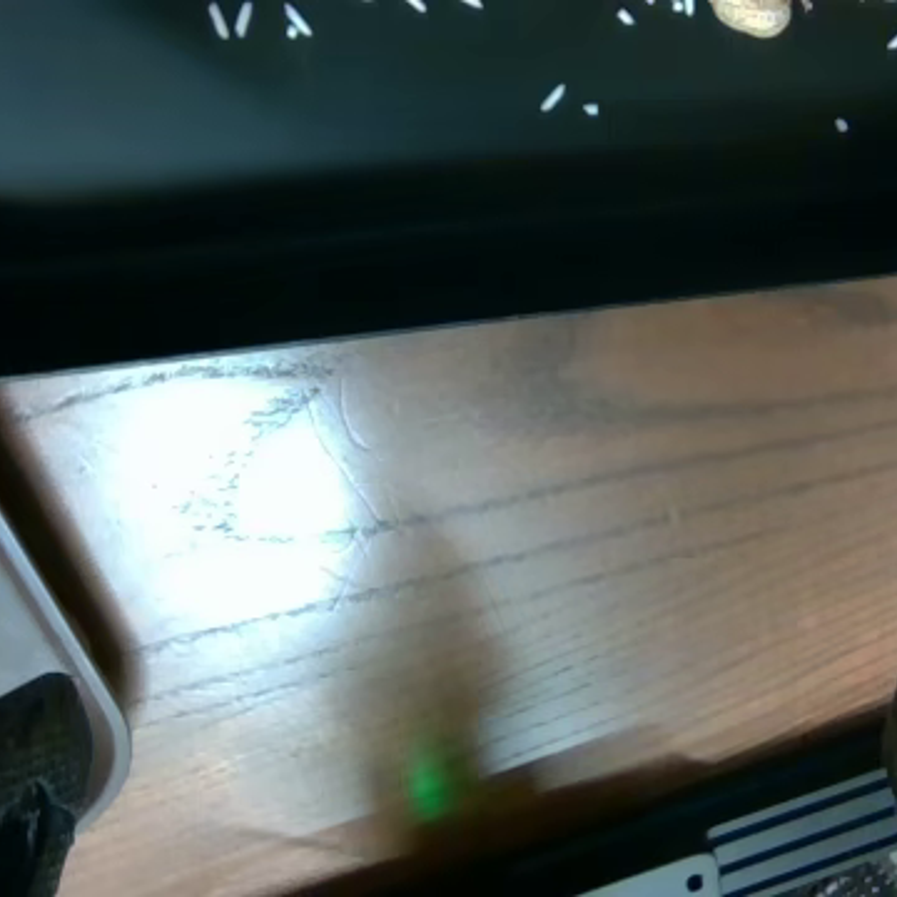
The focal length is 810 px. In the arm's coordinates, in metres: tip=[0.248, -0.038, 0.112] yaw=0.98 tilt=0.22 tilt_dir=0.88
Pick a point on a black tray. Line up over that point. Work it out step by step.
Black tray: at (33, 185)
Spot straight below the gripper: (363, 369)
Gap right in the image ≈ -0.068 m
Gap up in the image ≈ 0.047 m
Image right, in the arm's axes = (cos(yaw), sin(yaw)) = (cos(0.98), sin(0.98)) = (0.557, 0.830)
Image up, in the arm's axes = (-sin(yaw), cos(yaw)) = (-0.830, 0.557)
Move = gap right × image right + gap up × image up = -0.068 × (0.557, 0.830) + 0.047 × (-0.830, 0.557) = (-0.077, -0.030) m
Target = tip + move = (0.248, -0.038) + (-0.077, -0.030) = (0.171, -0.068) m
Length of the move = √((-0.077)² + (-0.030)²) = 0.083 m
Lined up to begin with (within 0.02 m)? 0.083 ≥ 0.02, so no
